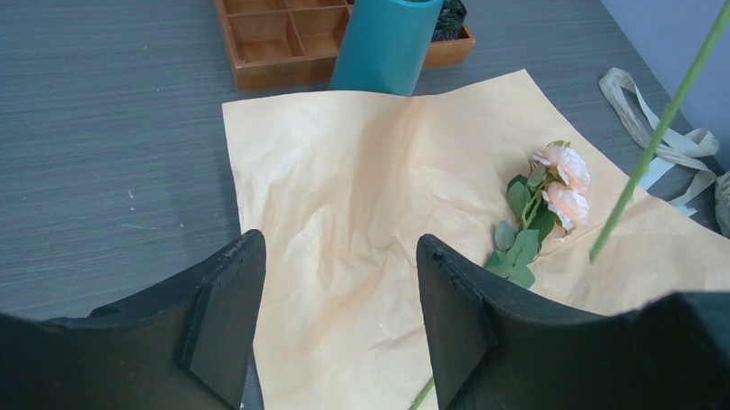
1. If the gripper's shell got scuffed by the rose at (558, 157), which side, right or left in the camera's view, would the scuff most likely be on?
Right.
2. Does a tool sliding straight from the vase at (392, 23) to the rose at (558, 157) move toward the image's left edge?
No.
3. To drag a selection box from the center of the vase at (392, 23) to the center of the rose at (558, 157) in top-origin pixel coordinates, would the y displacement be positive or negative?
Positive.
